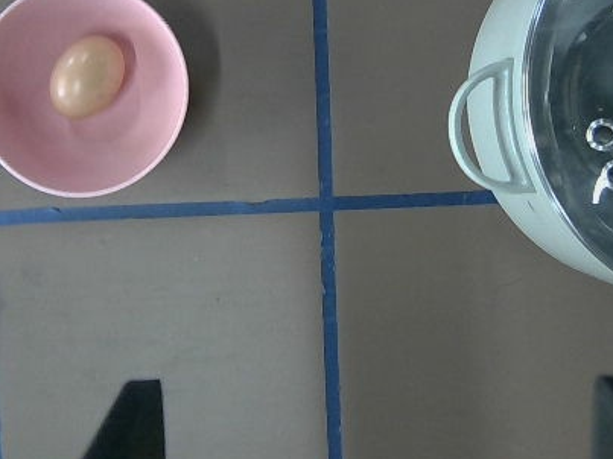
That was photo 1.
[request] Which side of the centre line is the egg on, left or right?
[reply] left
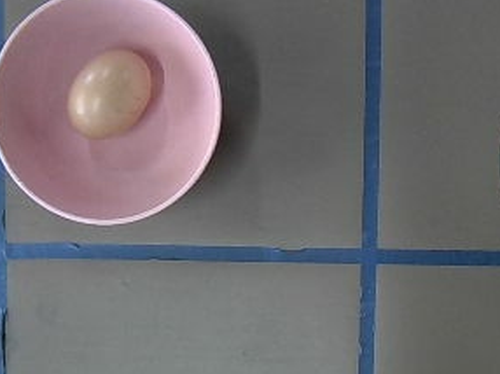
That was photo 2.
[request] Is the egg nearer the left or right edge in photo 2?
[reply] left
